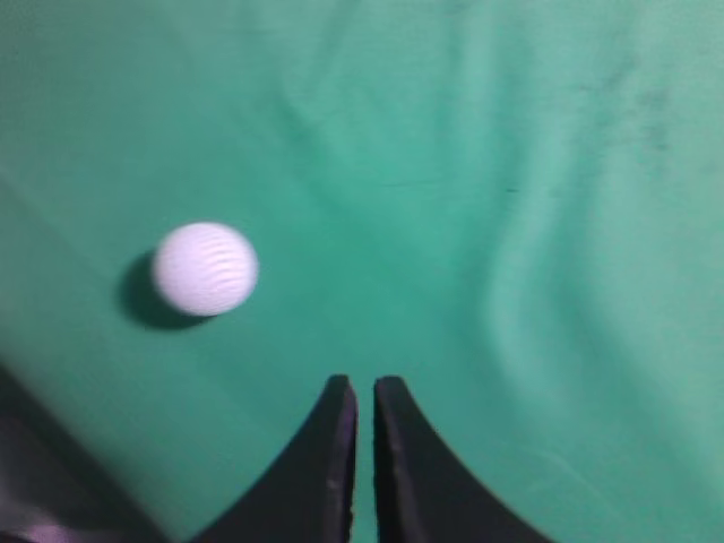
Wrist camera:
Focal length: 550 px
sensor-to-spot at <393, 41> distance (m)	0.269
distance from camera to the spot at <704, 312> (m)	0.241
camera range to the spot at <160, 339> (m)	0.264
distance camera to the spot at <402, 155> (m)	0.262
